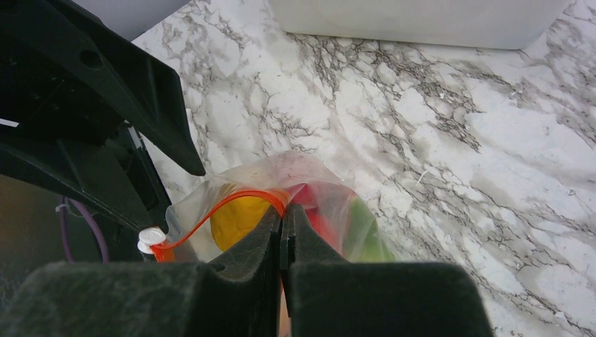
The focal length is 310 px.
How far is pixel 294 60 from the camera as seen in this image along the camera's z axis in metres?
0.485

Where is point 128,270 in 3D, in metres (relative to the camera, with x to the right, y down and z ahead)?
(-0.019, 0.011, 0.033)

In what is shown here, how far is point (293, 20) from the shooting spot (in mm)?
462

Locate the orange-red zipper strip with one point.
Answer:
(255, 193)

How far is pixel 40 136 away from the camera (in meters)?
0.178

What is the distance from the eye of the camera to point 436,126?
0.399 meters

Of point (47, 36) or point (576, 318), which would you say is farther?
point (576, 318)

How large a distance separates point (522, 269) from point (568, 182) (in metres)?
0.116

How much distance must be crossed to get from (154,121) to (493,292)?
365 mm

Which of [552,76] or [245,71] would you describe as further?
[245,71]

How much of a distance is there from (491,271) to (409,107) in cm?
22.4

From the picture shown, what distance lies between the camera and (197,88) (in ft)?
1.672

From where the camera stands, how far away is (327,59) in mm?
473

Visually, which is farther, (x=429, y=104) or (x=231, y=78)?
(x=231, y=78)

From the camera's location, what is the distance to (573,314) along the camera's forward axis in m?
0.303

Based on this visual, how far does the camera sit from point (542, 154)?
35.9 centimetres

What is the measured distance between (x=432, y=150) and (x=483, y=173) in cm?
6.4

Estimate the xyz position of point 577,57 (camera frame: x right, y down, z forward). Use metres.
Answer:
(0.358, -0.146, 0.390)
